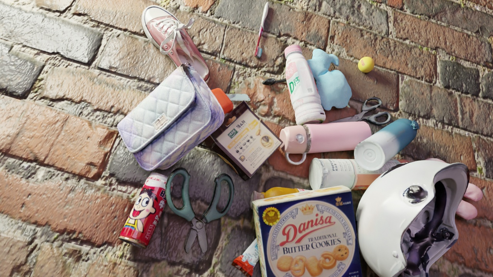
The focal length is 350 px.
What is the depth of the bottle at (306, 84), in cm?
82.4
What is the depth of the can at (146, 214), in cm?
66.1
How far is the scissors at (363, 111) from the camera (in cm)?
85.9
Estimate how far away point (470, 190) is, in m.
0.77
